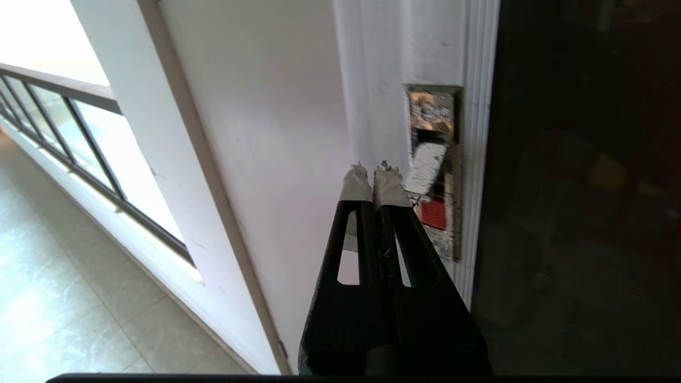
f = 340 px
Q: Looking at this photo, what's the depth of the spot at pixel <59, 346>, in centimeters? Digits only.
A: 193.6
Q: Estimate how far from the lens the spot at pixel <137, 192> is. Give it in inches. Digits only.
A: 70.1
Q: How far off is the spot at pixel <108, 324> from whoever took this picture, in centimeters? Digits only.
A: 201.5
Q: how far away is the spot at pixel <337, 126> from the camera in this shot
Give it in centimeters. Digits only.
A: 49.1
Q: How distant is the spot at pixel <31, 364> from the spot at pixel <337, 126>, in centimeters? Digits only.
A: 240.1
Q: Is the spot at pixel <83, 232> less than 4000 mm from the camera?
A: Yes.
